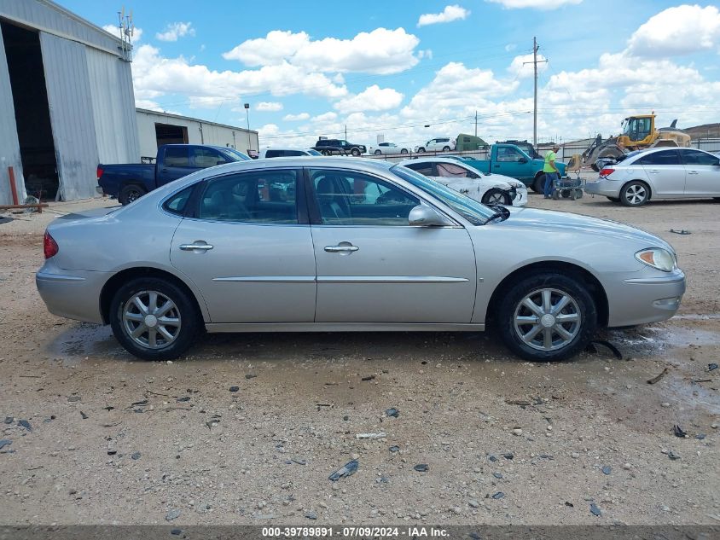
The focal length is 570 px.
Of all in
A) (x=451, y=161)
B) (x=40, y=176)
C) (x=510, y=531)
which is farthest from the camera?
(x=40, y=176)

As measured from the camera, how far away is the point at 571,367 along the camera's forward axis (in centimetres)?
425

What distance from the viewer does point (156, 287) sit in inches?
176

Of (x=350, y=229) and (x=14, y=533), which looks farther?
(x=350, y=229)

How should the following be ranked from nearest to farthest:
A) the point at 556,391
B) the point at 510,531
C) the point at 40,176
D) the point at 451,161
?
the point at 510,531 < the point at 556,391 < the point at 451,161 < the point at 40,176

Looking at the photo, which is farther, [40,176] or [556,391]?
[40,176]

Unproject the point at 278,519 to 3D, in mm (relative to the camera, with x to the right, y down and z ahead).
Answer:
(-378, 1158, 2642)

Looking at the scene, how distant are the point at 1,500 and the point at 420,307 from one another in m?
2.80

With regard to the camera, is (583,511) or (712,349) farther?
(712,349)

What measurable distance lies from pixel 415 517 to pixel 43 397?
2.83 metres

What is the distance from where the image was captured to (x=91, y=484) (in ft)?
9.67

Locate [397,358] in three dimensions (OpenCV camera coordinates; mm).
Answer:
(300, 701, 4508)

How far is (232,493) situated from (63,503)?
2.69 feet

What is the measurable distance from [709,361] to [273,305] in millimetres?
3361

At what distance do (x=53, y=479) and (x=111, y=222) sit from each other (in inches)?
86.2

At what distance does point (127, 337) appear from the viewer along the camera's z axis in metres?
4.54

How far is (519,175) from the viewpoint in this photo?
20067mm

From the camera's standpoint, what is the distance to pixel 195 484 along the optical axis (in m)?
2.93

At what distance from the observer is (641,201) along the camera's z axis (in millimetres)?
15100

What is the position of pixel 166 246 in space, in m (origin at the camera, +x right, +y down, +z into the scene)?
(-1.49, -0.18, 4.38)

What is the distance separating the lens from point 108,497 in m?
2.84

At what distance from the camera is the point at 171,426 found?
353 cm

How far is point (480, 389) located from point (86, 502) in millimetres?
2473
